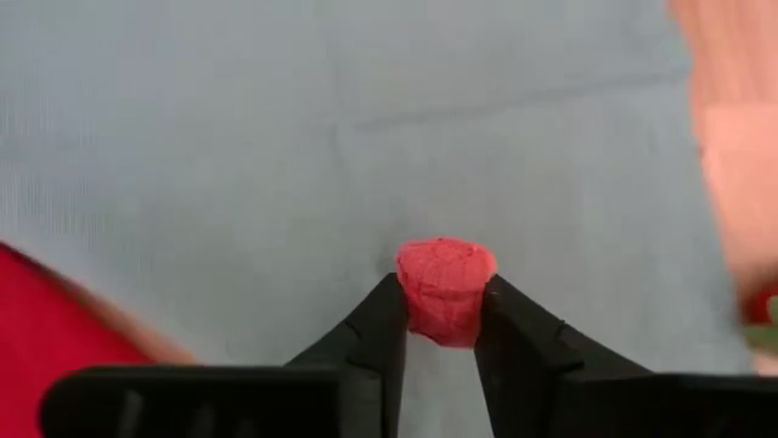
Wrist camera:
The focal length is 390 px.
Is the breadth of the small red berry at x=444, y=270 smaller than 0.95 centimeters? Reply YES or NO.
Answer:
NO
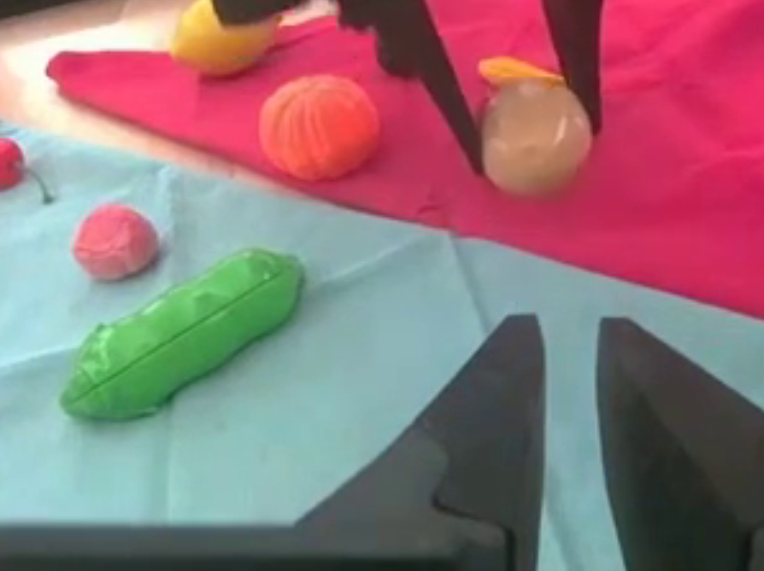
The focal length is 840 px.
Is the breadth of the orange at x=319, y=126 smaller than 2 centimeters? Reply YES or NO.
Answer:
NO
